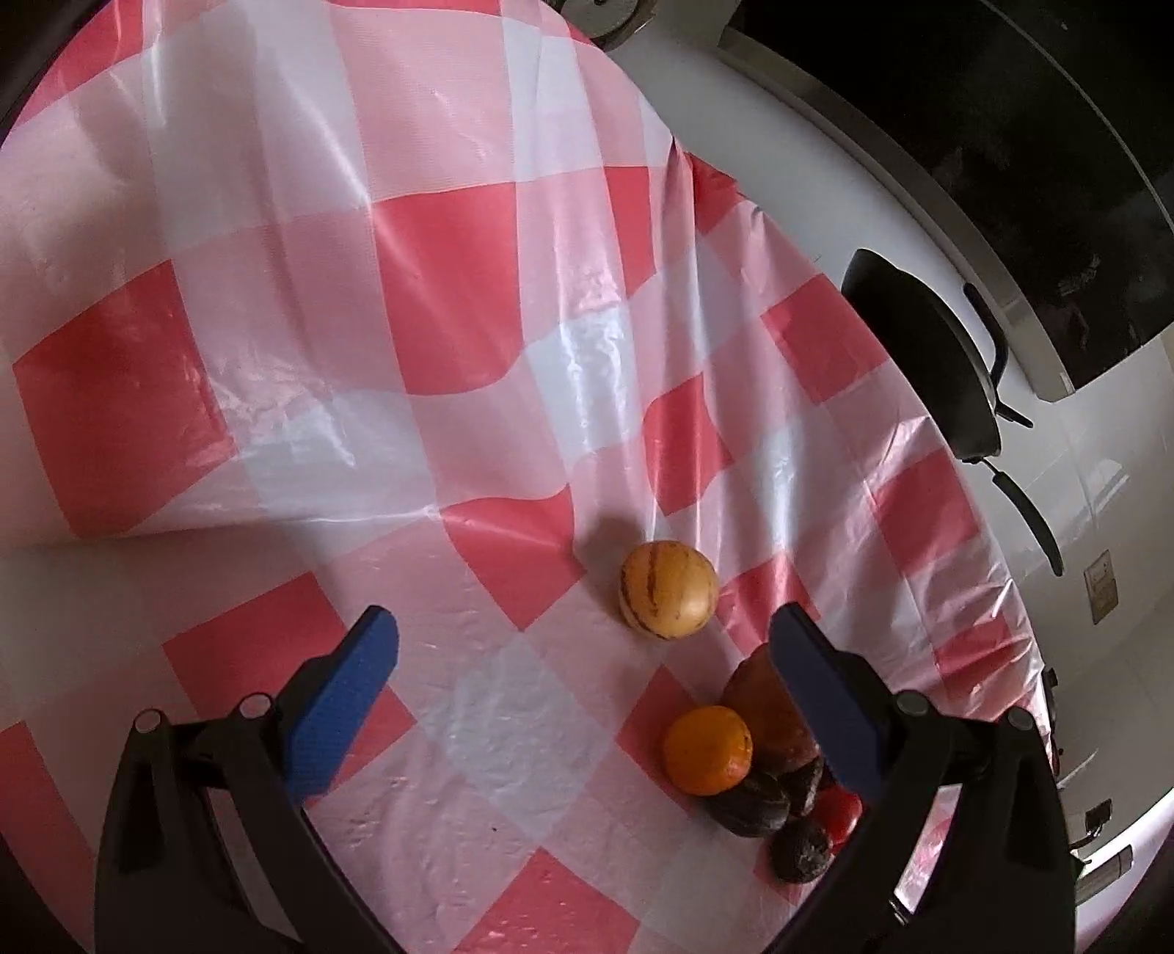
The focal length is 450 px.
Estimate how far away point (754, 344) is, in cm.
21.3
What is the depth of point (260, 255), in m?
0.072
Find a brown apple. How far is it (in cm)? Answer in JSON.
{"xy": [756, 693], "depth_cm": 17.6}
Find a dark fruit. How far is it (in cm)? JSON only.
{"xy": [756, 806], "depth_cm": 15.0}
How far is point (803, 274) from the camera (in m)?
0.198
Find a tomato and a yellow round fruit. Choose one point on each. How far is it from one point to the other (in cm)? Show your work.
Tomato: pixel (837, 809), depth ≈ 17.5 cm
Yellow round fruit: pixel (666, 581), depth ≈ 18.3 cm
Gap in the image plane ≈ 18.0 cm
Depth gap = 18.3 - 17.5 = 0.8 cm
Distance = √(gap in the image plane² + depth gap²) = √(18.0² + 0.8²) = 18.0 cm
